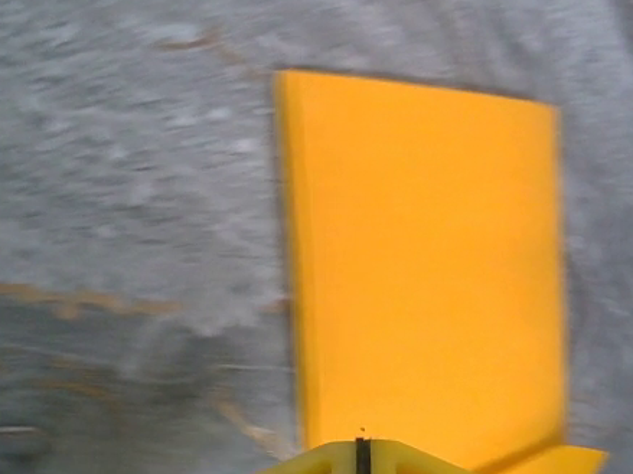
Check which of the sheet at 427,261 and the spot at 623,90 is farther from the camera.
spot at 623,90
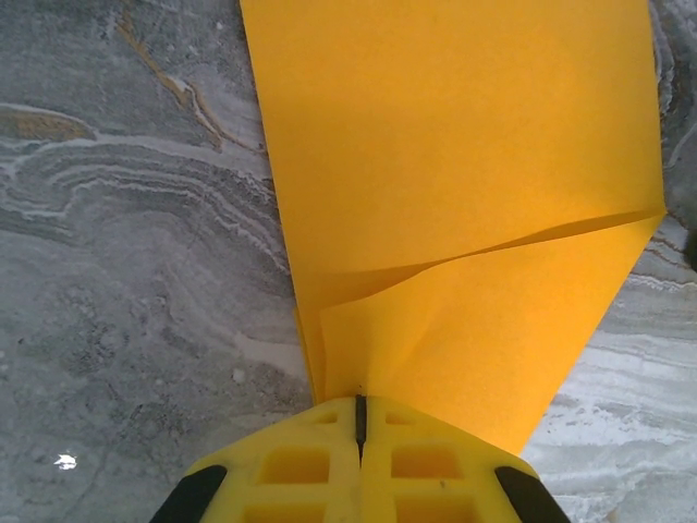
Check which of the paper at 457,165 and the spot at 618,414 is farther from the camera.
spot at 618,414
